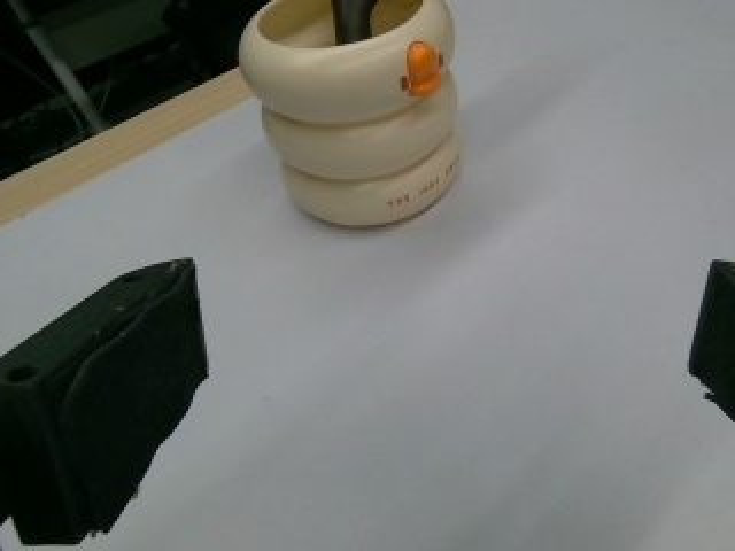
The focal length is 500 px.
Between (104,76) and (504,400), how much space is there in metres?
1.99

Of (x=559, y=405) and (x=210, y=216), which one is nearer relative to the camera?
(x=559, y=405)

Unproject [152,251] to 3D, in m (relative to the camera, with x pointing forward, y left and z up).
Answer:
(0.292, 0.120, 0.014)

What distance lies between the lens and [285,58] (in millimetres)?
213

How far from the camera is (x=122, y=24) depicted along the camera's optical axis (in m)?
1.47

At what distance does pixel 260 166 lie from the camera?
1.081ft

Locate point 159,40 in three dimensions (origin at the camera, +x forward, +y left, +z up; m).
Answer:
(1.537, 0.613, 0.700)

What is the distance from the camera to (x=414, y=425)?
7.78 inches

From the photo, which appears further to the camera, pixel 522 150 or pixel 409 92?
pixel 522 150

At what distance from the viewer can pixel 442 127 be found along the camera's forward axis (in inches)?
9.52

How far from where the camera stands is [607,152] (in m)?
0.28

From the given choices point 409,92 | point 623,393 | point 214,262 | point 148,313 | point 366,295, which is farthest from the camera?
point 214,262

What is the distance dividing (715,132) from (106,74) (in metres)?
1.96

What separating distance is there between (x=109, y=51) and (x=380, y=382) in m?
1.63

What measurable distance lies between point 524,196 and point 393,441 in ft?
0.50

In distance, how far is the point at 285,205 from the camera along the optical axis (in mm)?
300

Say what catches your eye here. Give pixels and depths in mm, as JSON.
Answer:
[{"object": "holder", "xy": [364, 113], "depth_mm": 219}]

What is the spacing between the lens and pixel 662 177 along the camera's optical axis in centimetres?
26.2
